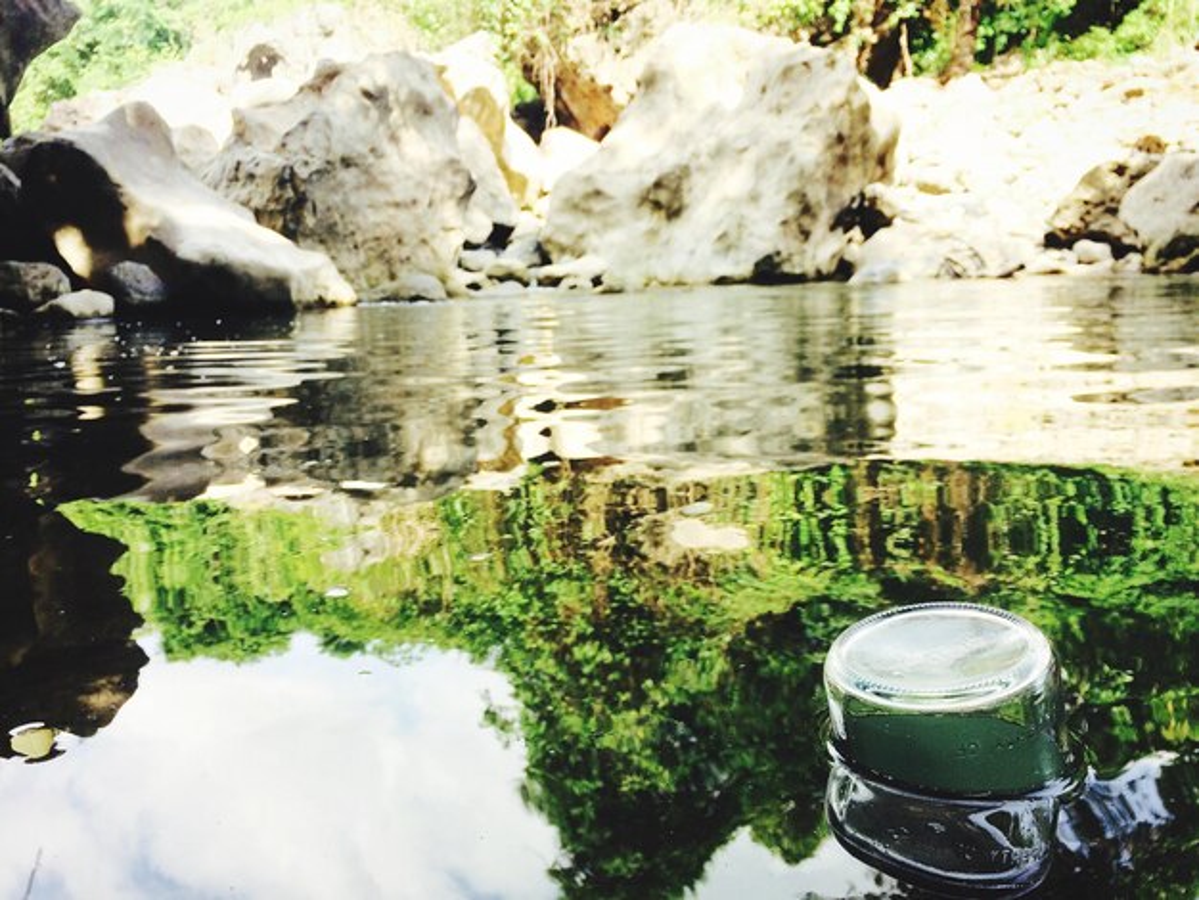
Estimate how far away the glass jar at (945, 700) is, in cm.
72.0
